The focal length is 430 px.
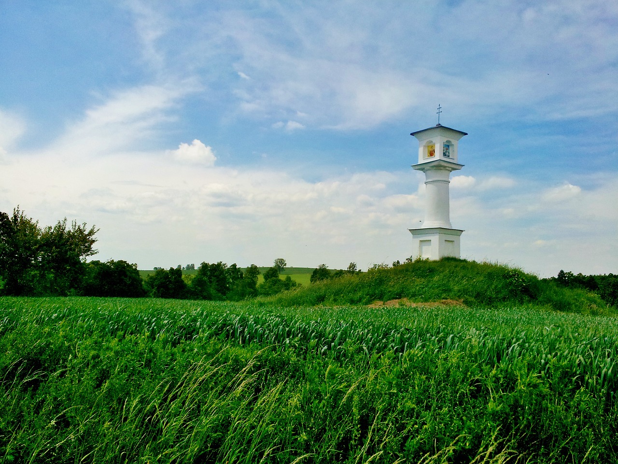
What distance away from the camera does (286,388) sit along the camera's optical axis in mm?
4367

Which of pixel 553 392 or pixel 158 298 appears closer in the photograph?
pixel 553 392

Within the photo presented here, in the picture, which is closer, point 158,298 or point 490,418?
point 490,418

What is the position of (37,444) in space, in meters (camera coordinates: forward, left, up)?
(3.39, 2.14, -1.67)

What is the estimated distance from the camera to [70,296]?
2356cm

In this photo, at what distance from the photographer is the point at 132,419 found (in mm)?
3982

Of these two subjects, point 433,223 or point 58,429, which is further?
point 433,223

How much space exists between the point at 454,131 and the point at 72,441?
20435mm

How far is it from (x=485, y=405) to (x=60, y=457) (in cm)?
359

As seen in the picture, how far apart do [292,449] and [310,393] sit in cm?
67

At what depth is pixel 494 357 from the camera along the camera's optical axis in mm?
4836

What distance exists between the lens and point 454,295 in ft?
55.1

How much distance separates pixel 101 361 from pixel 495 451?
4.29 metres

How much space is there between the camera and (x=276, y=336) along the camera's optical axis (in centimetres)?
643

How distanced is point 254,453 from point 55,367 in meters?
3.45

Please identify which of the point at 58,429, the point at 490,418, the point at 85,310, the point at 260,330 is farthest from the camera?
the point at 85,310

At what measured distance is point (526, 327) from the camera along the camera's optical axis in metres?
6.99

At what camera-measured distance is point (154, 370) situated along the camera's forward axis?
465 cm

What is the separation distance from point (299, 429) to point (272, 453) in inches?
13.5

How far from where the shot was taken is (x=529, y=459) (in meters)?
3.51

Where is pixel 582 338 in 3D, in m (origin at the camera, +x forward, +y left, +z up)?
(5.80, -3.67, -1.43)

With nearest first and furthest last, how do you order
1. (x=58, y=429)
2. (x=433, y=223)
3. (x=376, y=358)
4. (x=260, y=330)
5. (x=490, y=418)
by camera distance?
(x=490, y=418) → (x=58, y=429) → (x=376, y=358) → (x=260, y=330) → (x=433, y=223)

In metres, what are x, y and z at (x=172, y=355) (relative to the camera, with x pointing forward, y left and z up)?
(5.10, 1.62, -1.46)
